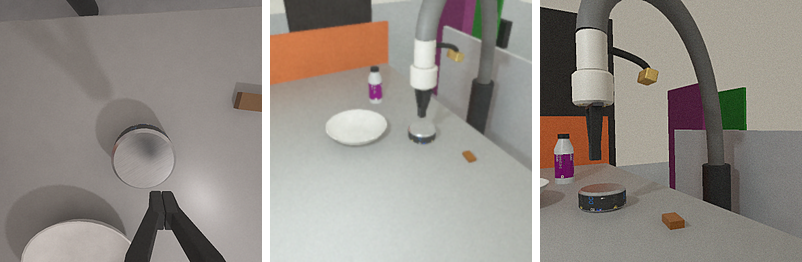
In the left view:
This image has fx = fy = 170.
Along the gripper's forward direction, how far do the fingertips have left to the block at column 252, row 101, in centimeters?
approx. 8.0 cm
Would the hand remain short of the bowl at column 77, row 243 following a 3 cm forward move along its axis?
yep
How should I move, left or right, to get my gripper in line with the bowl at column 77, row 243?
left
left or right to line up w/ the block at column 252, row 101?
right
